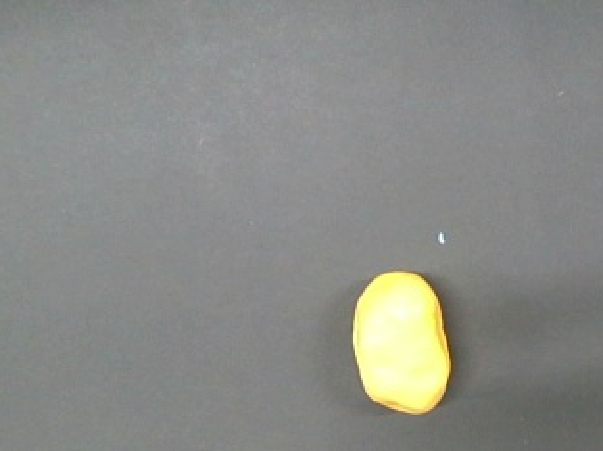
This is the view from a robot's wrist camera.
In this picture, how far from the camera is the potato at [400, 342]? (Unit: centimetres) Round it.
That's 45 cm.
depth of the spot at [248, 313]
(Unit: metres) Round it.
About 0.52 m.
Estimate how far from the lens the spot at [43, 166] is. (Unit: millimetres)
It's about 525 mm away.
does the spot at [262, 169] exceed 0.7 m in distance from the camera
no
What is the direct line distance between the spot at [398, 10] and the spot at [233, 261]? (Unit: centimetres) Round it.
It's about 20 cm.
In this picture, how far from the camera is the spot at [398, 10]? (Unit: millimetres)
487 mm from the camera.
